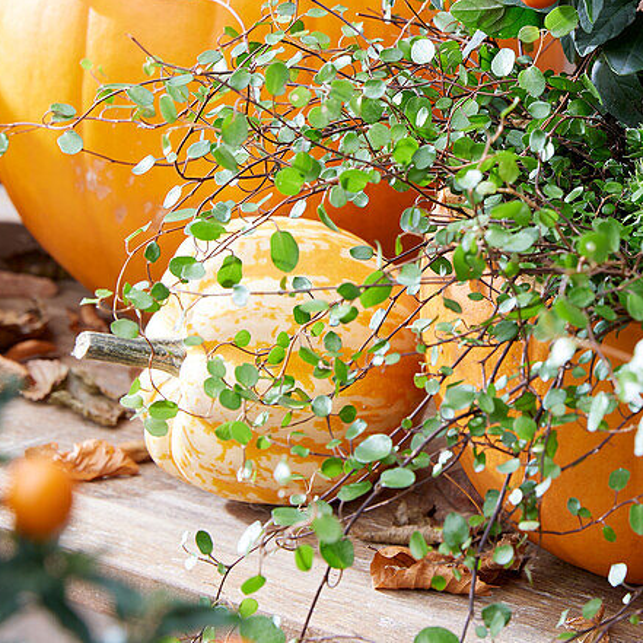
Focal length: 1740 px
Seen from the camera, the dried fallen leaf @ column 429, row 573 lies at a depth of 0.571 meters.
